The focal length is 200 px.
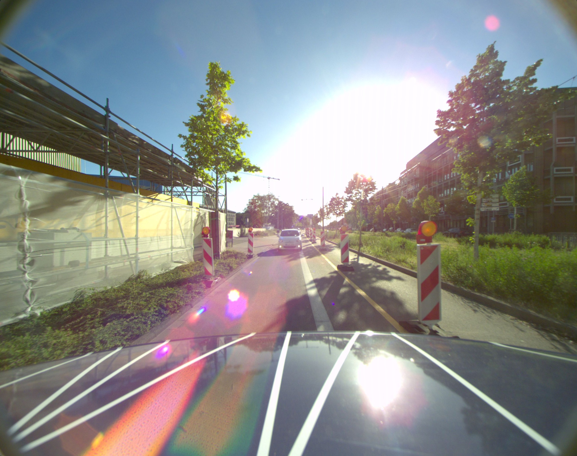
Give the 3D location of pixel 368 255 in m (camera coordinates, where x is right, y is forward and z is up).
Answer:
(4.07, 10.50, -1.31)

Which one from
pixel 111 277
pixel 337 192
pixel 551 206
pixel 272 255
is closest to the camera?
pixel 111 277

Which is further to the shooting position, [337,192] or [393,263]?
[337,192]

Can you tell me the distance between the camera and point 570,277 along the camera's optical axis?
3.59m

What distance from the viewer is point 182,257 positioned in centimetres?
678

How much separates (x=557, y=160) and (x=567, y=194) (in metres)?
5.08

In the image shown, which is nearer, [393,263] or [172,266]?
[172,266]

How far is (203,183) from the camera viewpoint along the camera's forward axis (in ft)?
29.5

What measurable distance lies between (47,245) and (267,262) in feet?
24.5

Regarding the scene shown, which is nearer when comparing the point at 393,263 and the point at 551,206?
the point at 393,263

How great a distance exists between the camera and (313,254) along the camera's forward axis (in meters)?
12.0

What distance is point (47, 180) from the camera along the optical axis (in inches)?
204

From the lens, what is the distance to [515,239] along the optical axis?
14.0 m

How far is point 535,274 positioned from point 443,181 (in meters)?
61.6

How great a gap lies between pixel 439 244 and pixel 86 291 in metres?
21.4

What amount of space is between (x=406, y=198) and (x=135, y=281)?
62.0 meters

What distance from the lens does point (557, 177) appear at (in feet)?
95.0

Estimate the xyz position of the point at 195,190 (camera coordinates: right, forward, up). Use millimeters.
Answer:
(-4516, 9746, 1916)

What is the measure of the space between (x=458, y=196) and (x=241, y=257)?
3900 centimetres

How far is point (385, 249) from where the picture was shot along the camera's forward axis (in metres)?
10.7

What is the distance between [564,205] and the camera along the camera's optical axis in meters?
28.0

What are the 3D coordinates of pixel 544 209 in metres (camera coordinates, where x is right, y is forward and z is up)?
(36.88, 29.35, 3.04)

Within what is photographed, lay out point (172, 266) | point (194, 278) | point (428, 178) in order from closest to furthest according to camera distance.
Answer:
1. point (194, 278)
2. point (172, 266)
3. point (428, 178)
